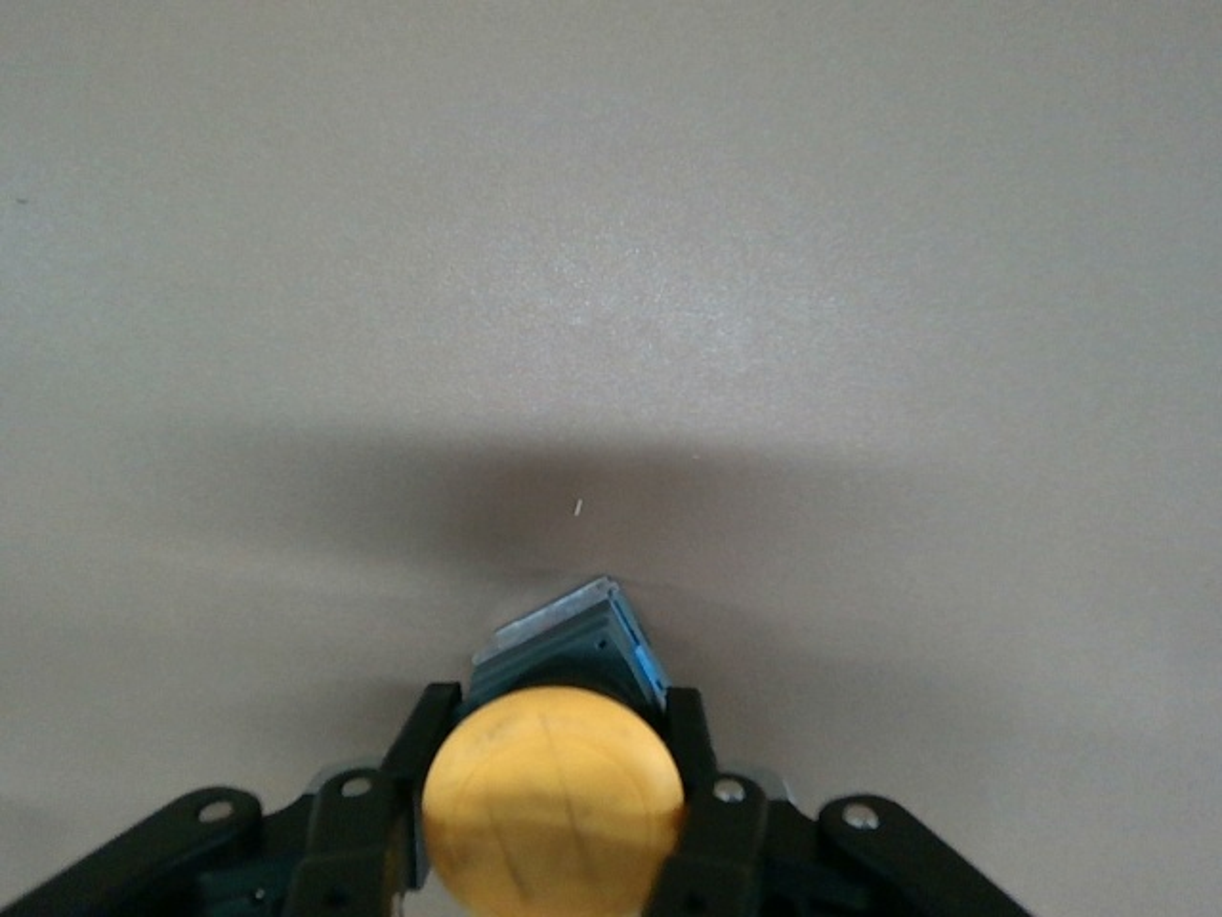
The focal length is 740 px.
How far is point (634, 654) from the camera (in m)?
0.158
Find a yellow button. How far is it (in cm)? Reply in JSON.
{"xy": [554, 791], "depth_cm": 10.8}
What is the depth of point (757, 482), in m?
0.181
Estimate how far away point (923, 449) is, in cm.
18.0
